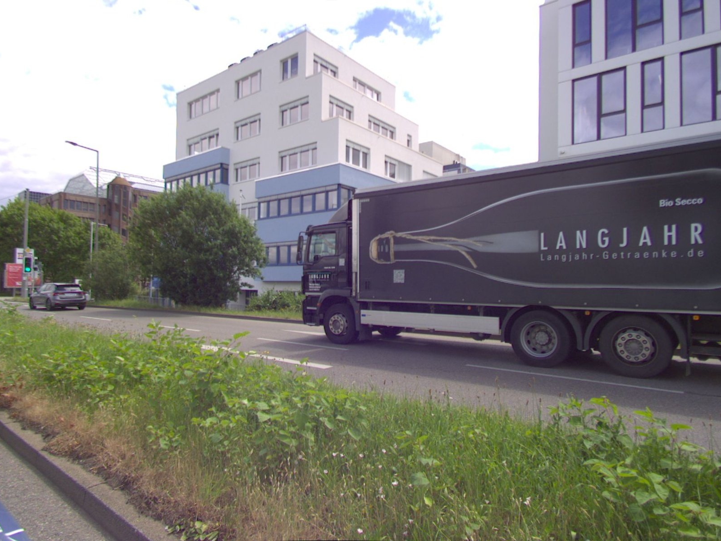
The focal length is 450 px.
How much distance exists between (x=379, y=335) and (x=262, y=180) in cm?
2811

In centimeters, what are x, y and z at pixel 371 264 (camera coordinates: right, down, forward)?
(22, -12, 980)

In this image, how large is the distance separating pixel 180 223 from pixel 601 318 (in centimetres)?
1745

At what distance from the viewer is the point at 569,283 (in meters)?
7.39

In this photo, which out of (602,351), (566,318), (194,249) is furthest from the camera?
(194,249)

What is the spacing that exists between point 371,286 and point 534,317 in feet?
11.1

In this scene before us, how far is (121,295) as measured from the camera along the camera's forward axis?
2764 centimetres

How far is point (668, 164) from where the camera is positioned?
21.9ft

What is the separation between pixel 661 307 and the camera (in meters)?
6.73

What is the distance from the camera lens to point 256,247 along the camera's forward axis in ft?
73.6

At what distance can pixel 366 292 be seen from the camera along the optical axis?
995 cm

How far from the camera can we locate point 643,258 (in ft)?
22.4

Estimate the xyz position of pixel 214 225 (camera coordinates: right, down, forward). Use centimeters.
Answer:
(-665, -199, 2009)

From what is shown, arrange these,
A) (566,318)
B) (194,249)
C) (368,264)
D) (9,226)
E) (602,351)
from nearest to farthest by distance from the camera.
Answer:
(602,351), (566,318), (368,264), (194,249), (9,226)

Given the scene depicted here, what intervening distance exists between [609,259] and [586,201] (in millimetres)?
922

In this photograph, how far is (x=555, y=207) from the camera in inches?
298

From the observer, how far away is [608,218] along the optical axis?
7.11 meters

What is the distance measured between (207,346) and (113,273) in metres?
20.0

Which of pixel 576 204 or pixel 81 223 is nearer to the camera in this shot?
pixel 576 204

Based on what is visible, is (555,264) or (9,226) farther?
(9,226)

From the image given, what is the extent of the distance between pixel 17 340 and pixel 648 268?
969 centimetres

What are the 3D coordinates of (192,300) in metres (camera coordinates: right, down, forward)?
(-8.09, 1.40, 21.19)

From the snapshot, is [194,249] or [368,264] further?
[194,249]
